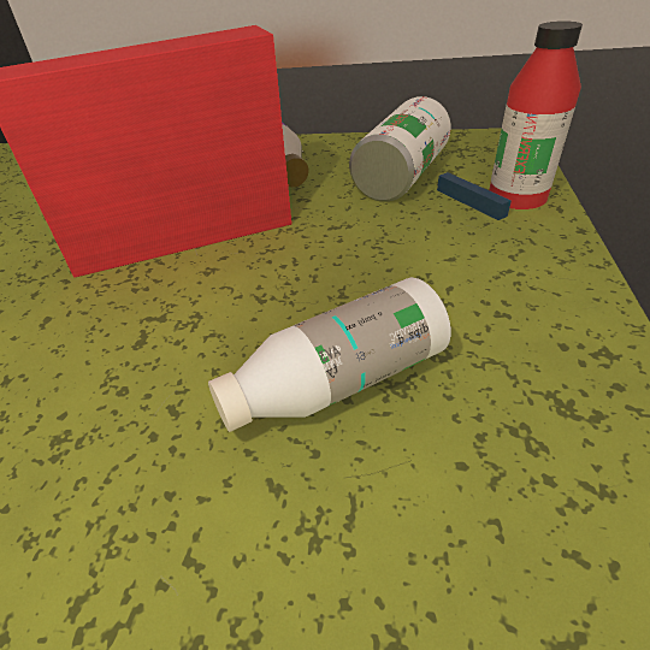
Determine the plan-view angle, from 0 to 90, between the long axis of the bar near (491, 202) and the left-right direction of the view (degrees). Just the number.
57

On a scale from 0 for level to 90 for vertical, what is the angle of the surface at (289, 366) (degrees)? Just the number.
37

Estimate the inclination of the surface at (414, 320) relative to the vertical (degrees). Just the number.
47

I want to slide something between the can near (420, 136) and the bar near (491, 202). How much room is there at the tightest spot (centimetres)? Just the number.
1.5

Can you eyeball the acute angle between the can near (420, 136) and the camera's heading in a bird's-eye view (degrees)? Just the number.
29

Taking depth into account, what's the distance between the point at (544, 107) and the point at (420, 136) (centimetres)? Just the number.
10.6

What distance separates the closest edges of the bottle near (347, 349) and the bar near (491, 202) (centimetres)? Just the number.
17.2

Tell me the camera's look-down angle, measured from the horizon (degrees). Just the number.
42

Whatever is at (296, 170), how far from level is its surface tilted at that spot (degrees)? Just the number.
90

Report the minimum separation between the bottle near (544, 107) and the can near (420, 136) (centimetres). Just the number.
5.9

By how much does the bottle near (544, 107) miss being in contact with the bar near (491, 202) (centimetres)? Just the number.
1.0

